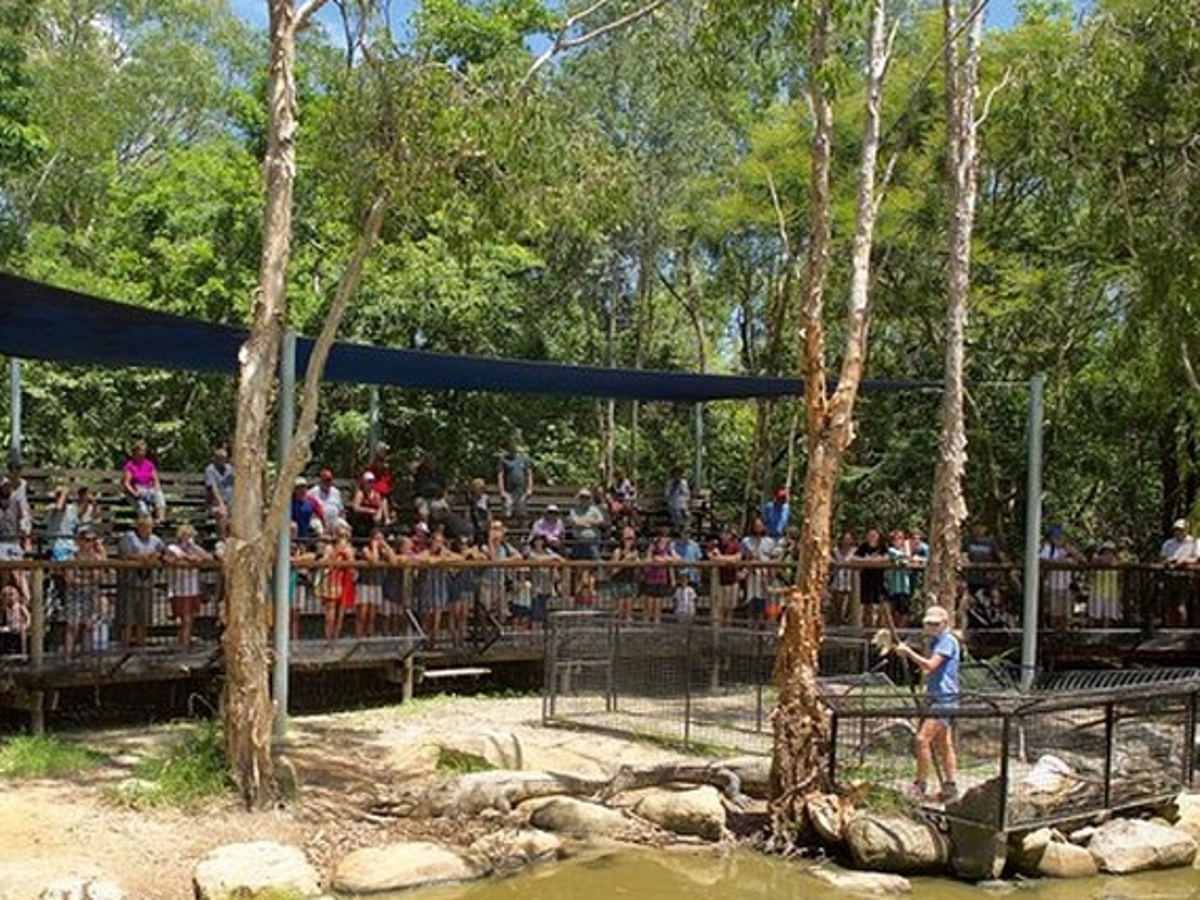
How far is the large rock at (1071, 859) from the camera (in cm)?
902.3
